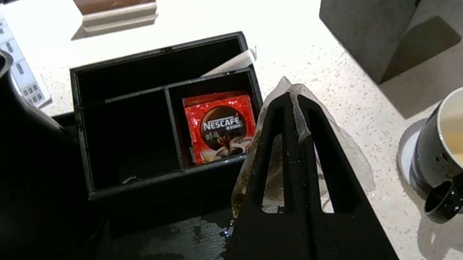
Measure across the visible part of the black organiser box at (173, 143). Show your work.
True size ≈ 15.7 cm
Opposite edges: (154, 50), (188, 209)
Size in pixels = √((188 - 154)² + (209 - 50)²) = 163 px
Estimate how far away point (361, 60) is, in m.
0.42
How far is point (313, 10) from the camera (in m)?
0.47
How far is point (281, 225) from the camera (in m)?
0.08
